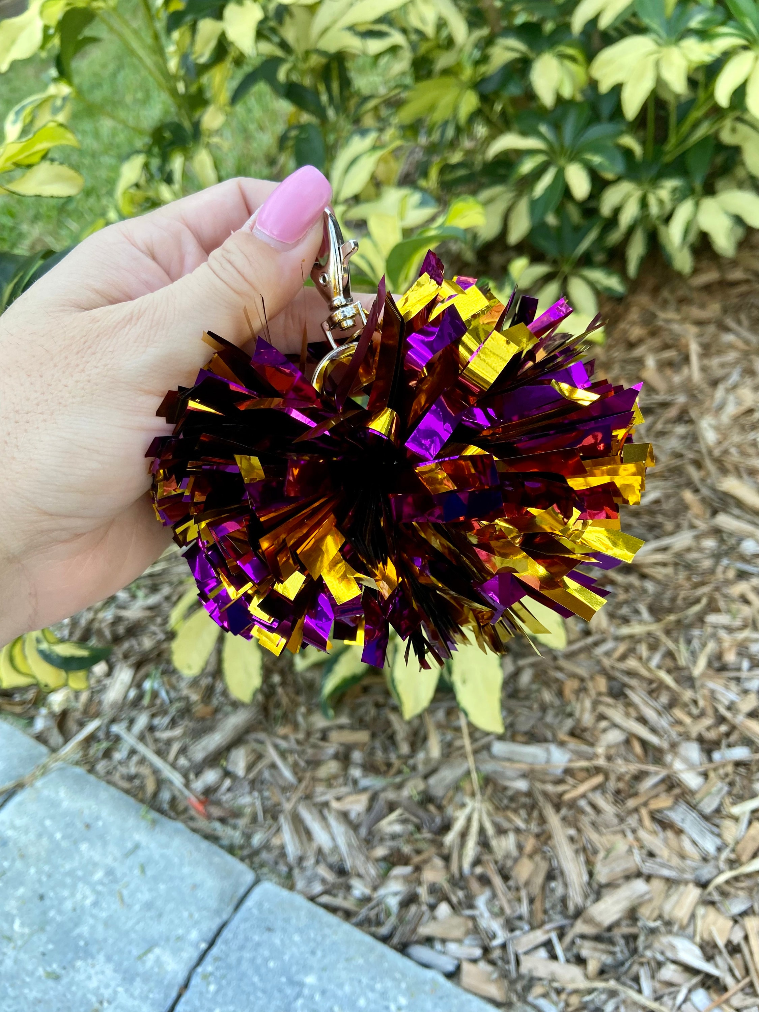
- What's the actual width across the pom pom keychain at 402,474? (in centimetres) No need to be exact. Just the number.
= 12
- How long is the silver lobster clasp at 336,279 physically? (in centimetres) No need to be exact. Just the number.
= 4
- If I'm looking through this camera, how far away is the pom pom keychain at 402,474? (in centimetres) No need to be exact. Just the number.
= 21
